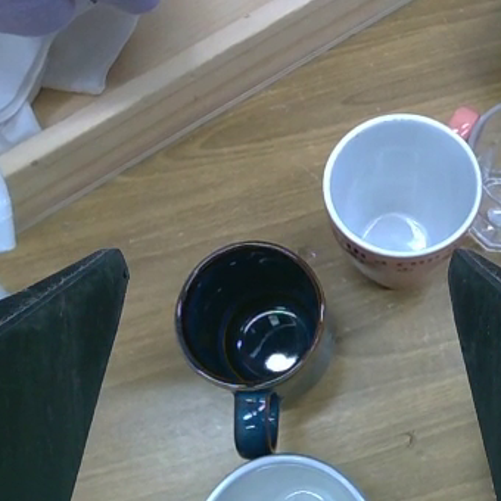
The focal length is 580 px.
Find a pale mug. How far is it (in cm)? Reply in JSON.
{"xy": [403, 193], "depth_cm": 31.0}
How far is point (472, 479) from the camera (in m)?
0.277
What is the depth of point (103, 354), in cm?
13.7
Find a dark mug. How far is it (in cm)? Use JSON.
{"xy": [252, 319], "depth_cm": 30.5}
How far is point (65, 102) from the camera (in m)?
0.389
